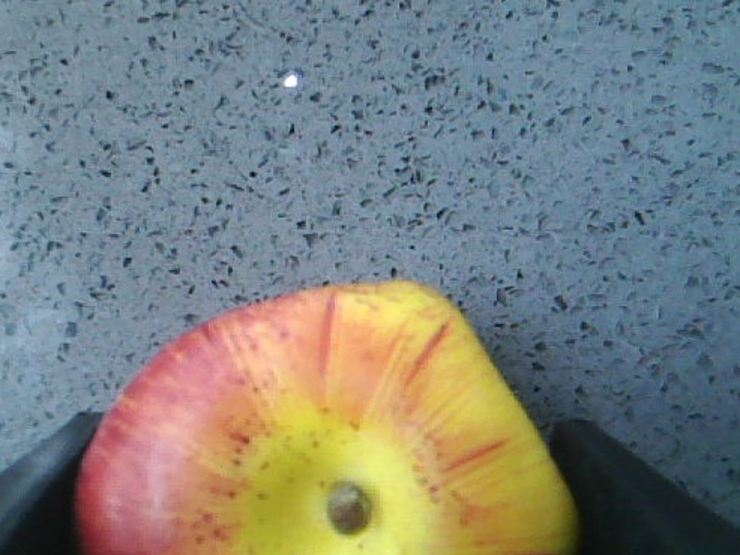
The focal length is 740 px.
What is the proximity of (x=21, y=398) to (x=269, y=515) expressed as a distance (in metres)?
0.085

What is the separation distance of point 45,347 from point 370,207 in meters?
0.074

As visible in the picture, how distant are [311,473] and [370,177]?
8.7cm

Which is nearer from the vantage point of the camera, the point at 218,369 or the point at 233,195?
the point at 218,369

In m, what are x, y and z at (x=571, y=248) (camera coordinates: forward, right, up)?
(0.164, 0.044, 0.006)

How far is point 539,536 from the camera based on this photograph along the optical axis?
0.292 feet

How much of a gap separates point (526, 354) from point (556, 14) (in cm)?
7.9

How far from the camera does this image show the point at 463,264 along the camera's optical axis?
0.162 m

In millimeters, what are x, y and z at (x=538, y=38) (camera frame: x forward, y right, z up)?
(173, 38, 55)

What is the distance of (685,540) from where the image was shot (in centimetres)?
8.0

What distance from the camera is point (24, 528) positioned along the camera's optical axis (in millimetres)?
82

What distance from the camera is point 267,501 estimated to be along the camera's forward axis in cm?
8.9

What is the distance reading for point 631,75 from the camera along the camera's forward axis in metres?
0.173

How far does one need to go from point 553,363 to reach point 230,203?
0.254 ft

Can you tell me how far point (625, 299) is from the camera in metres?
0.163

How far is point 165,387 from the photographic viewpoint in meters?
0.092

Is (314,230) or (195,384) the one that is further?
(314,230)

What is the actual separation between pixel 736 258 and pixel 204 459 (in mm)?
130

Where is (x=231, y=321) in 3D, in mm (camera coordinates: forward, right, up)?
(96, -18, -6)

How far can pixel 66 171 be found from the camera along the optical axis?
158 mm

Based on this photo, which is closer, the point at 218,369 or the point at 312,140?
the point at 218,369
